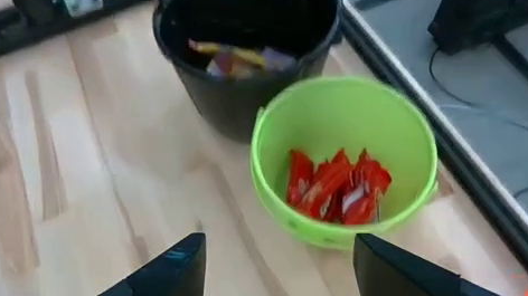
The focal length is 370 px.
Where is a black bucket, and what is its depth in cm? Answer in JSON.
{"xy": [286, 21], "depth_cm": 43.2}
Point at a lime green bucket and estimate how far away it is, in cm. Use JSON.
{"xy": [335, 113], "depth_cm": 35.6}
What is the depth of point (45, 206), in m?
0.419
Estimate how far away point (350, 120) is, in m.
0.360
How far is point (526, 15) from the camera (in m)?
1.479
